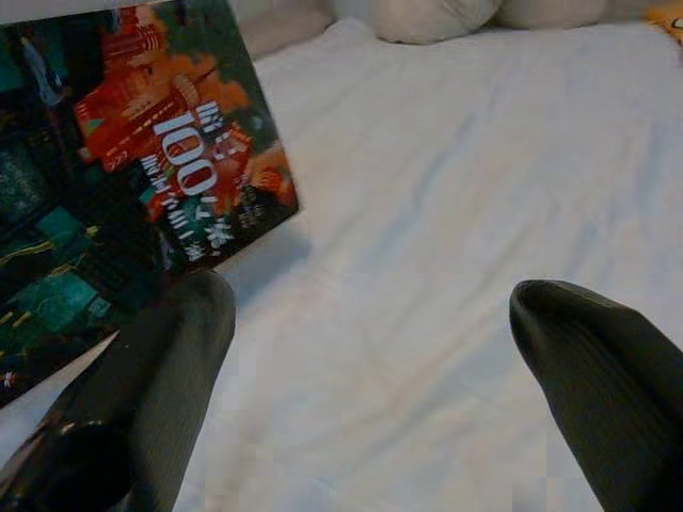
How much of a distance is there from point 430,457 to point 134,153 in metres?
0.187

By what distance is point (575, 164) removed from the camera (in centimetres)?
33.2

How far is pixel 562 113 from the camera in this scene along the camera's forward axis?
16.28 inches

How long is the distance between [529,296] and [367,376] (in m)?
0.119

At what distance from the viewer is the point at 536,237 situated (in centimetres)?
26.7

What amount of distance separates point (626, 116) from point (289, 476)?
418mm

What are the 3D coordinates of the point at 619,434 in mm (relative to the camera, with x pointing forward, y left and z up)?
(67, -44, -29)

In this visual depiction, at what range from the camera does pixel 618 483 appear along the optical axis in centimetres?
6.9

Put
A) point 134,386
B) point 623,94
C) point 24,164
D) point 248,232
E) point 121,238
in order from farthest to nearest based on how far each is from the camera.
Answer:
point 623,94, point 248,232, point 121,238, point 24,164, point 134,386

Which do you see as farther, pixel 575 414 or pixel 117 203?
pixel 117 203

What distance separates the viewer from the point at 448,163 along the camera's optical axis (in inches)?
13.93

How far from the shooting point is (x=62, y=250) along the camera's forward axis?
0.190 m

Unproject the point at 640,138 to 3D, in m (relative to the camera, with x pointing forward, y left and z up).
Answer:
(0.355, -0.248, 0.095)

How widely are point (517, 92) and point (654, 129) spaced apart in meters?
0.146

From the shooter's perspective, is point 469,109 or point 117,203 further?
point 469,109

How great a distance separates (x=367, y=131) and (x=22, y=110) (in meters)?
0.299

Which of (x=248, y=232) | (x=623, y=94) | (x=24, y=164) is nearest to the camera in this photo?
(x=24, y=164)

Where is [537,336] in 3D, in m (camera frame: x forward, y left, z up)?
(0.091, -0.041, -0.018)

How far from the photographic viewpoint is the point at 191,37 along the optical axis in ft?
0.679

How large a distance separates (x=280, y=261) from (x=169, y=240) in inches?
2.81

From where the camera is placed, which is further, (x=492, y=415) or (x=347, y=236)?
(x=347, y=236)

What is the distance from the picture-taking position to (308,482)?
167mm

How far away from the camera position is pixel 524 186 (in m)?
0.315
